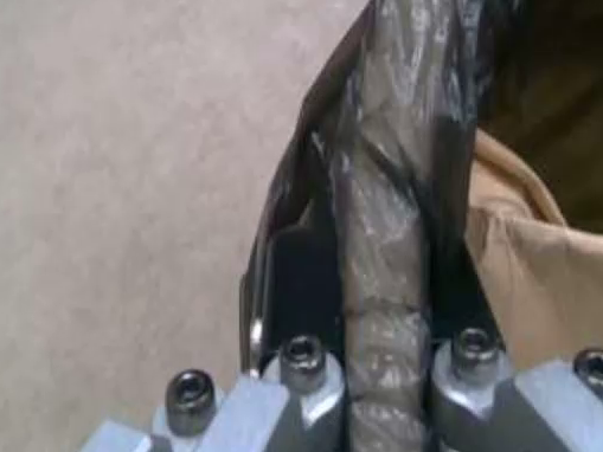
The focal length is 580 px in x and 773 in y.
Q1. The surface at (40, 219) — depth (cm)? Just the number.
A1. 75.1

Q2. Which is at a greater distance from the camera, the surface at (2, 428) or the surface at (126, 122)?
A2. surface at (126, 122)

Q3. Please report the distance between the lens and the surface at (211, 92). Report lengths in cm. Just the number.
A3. 82.7

